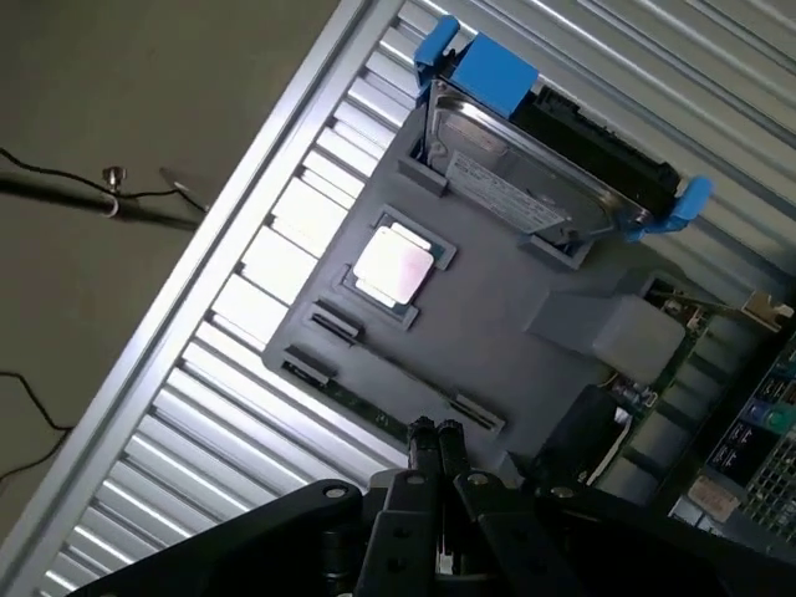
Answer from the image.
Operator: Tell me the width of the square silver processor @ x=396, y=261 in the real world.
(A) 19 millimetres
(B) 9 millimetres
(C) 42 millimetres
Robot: (C) 42 millimetres
